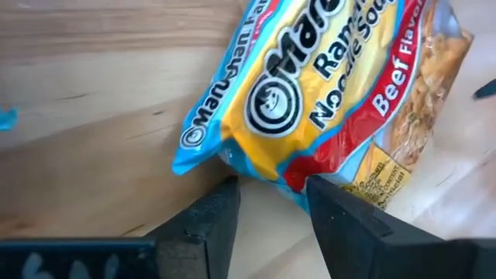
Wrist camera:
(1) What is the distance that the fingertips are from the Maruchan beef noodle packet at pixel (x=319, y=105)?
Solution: around 0.04 meters
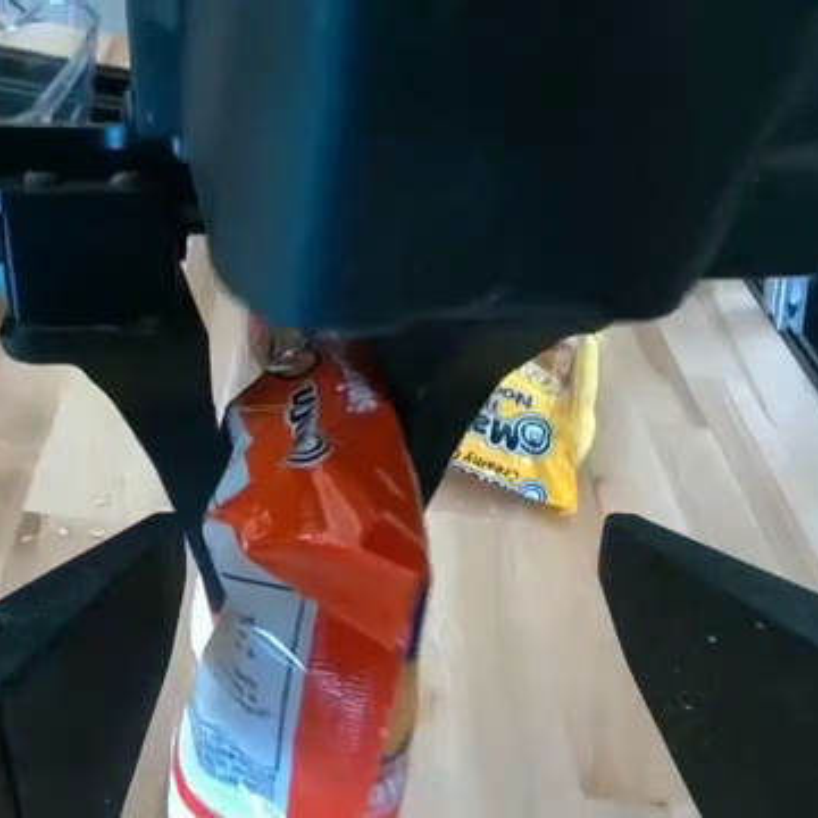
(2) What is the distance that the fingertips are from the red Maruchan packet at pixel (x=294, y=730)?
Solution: around 0.03 meters
